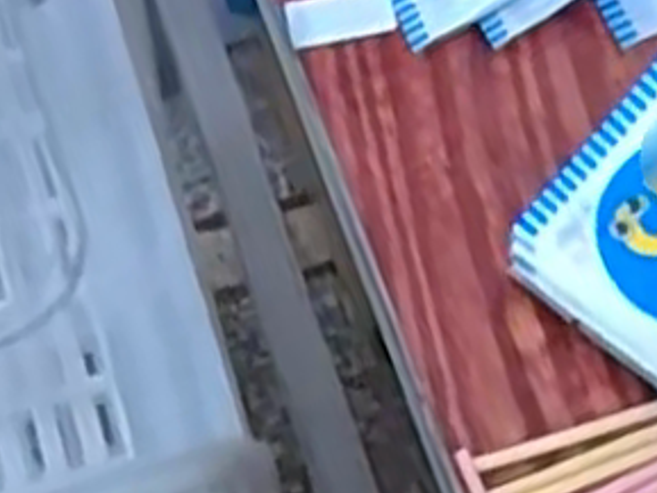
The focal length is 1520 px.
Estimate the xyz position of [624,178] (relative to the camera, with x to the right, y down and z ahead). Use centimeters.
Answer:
(8.0, -1.9, 40.8)

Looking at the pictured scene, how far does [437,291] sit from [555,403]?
4.8 cm

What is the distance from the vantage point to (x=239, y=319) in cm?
112.0

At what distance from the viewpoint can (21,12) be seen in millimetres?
750

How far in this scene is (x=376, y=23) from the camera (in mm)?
461

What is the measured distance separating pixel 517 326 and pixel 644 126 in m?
0.065

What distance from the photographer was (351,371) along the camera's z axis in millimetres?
1106

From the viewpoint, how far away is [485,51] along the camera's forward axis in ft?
1.489

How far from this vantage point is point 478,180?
42.9cm

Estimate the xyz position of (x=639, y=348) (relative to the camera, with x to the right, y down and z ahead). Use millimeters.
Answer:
(82, 27, 394)

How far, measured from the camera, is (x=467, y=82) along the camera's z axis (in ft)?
1.468

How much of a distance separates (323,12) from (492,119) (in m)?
0.063

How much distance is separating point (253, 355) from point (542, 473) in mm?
737

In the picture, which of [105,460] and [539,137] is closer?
[539,137]

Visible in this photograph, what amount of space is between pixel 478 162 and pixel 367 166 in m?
0.032

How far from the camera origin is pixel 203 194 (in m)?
1.184

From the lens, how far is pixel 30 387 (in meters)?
0.630

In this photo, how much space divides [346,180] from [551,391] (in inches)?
3.31

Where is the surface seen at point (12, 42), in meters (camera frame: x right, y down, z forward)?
(-0.152, -0.099, 0.746)
